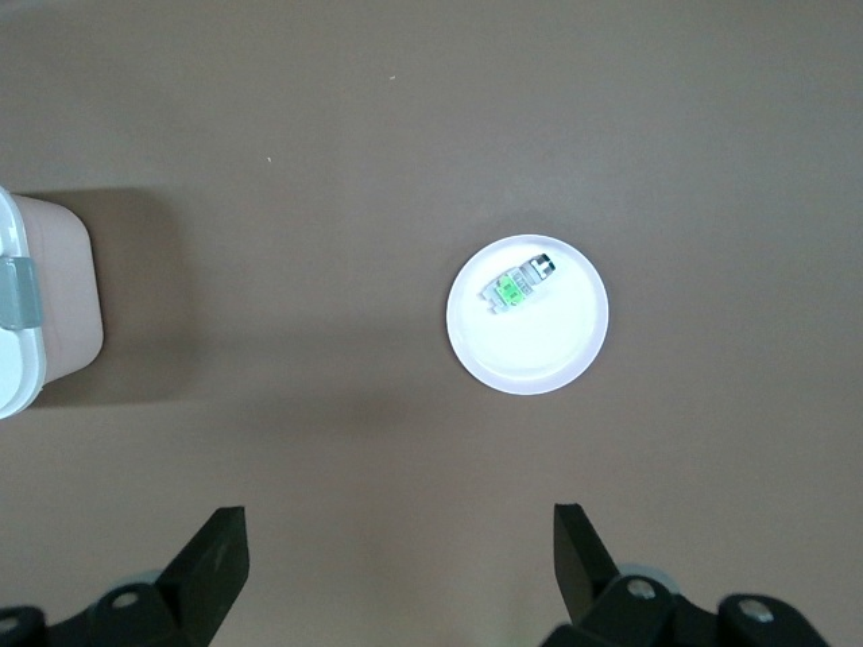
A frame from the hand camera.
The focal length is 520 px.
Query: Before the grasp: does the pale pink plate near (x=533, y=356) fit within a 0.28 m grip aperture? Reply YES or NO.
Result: YES
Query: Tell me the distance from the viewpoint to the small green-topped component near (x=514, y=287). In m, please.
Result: Measured from the camera, the small green-topped component near (x=514, y=287) is 0.579 m away.
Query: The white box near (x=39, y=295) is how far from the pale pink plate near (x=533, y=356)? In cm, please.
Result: Straight-line distance, the pale pink plate near (x=533, y=356) to the white box near (x=39, y=295): 50.8 cm.
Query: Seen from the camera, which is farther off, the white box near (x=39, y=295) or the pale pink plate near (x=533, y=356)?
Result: Seen from the camera, of the white box near (x=39, y=295) and the pale pink plate near (x=533, y=356) the further one is the pale pink plate.
